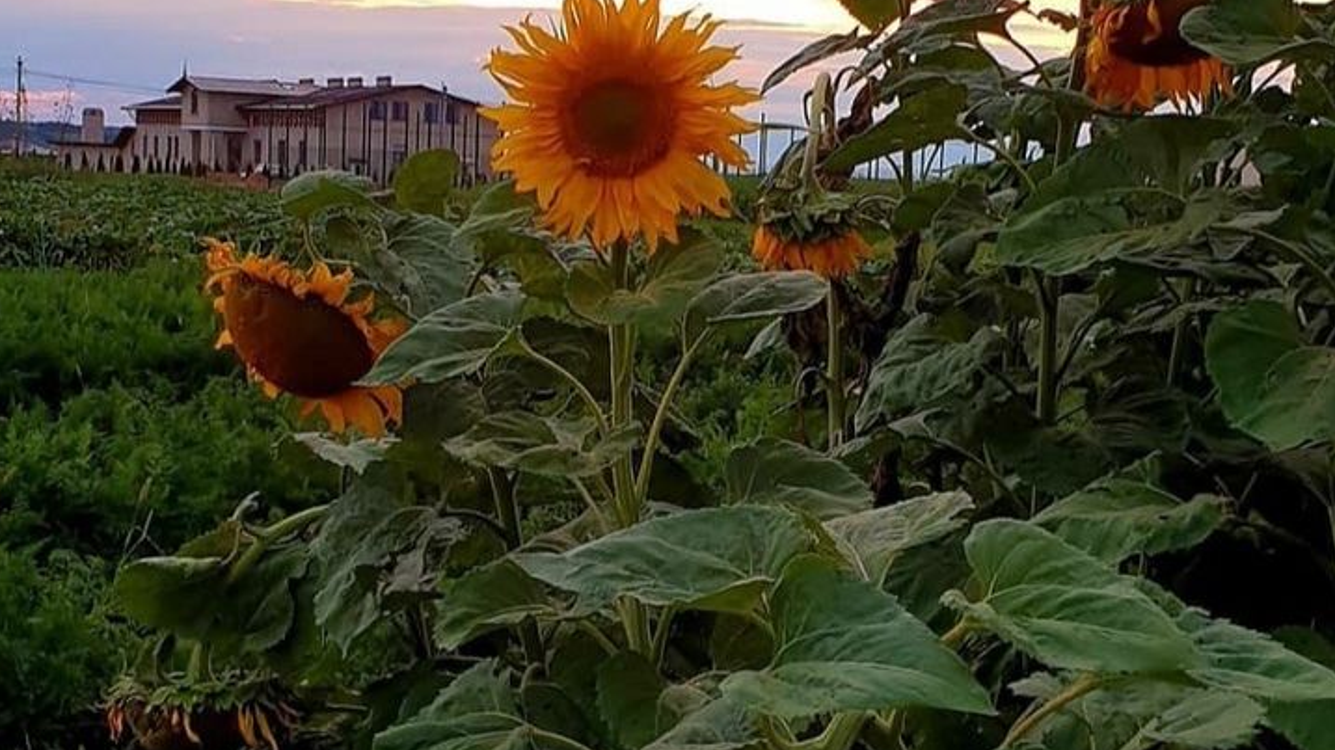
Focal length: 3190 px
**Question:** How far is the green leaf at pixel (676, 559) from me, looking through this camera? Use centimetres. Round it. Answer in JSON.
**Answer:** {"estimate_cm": 302}

